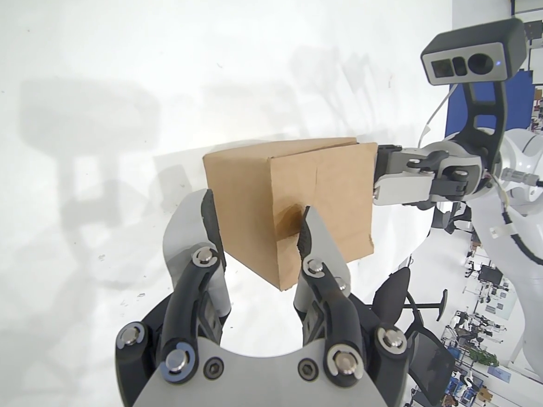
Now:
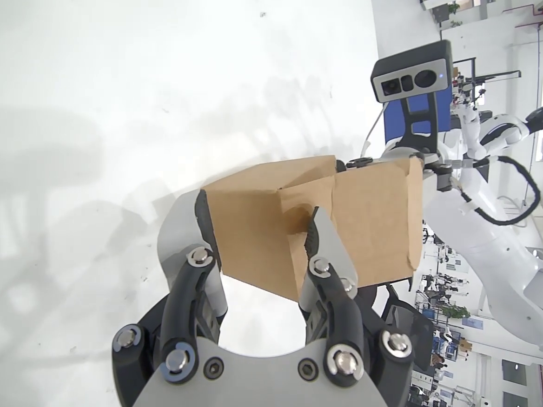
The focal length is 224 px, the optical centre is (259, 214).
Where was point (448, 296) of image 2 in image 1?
[480, 340]
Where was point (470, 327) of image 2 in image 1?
[495, 377]
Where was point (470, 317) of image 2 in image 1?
[498, 366]
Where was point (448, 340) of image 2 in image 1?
[468, 385]
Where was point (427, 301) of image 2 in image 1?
[455, 339]
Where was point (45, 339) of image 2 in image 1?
[78, 240]
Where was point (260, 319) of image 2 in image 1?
[269, 290]
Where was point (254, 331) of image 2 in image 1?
[262, 299]
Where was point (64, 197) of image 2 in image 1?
[118, 123]
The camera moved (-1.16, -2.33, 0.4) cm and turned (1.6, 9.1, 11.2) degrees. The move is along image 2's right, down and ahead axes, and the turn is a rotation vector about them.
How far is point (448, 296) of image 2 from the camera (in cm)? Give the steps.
Same point in image 1: (480, 340)
Lens distortion: too large to triangulate
Estimated depth ≈ 600.4 cm
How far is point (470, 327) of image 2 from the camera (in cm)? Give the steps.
Same point in image 1: (495, 377)
Lens distortion: too large to triangulate
Estimated depth ≈ 533.4 cm
